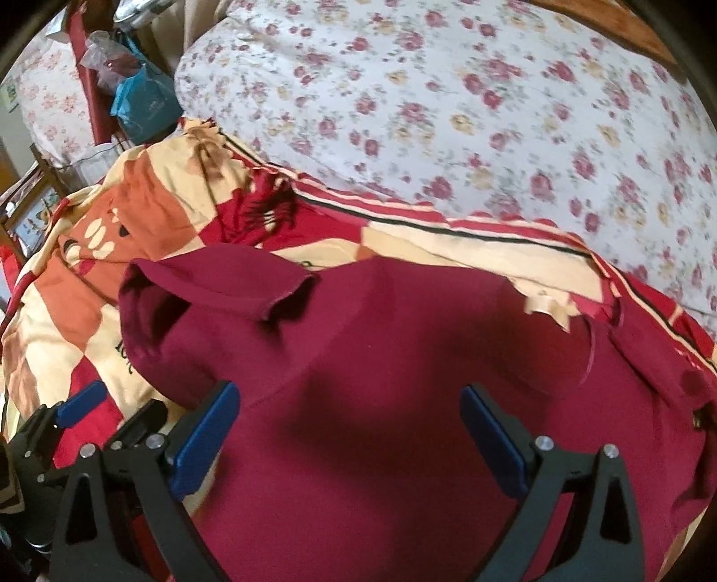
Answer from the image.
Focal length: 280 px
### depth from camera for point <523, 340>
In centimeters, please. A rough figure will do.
The distance between the lens and point <523, 340> is 18 cm.

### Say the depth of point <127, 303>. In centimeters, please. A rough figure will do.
The distance from the camera to point <127, 303> is 20 cm.

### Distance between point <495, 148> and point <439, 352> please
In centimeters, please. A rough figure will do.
The estimated distance from point <439, 352> to point <495, 148> is 21 cm.

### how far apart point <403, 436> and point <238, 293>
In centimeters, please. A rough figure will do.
The distance from point <403, 436> to point <238, 293> is 15 cm.

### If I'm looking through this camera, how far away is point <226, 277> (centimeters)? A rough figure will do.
The camera's distance to point <226, 277> comes out to 20 cm.

